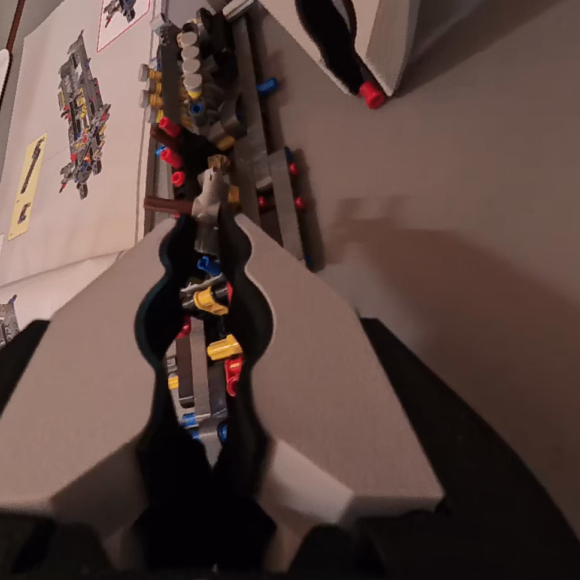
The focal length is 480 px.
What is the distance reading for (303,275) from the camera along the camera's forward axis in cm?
11.0

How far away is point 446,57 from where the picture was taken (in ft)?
0.576

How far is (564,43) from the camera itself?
157 mm

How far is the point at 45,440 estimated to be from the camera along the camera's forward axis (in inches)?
2.63

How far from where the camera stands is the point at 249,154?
0.206m

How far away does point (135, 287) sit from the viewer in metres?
0.101

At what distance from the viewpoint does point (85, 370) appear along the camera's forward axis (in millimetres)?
79

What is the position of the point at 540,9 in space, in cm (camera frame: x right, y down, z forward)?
(7.3, -8.7, 16.2)

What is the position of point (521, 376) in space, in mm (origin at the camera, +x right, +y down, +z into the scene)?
(58, 23, 142)

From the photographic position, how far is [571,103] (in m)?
0.152

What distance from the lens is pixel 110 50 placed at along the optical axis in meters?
0.308

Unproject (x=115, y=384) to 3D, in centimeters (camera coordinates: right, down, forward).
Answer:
(-3.1, 1.6, 7.8)
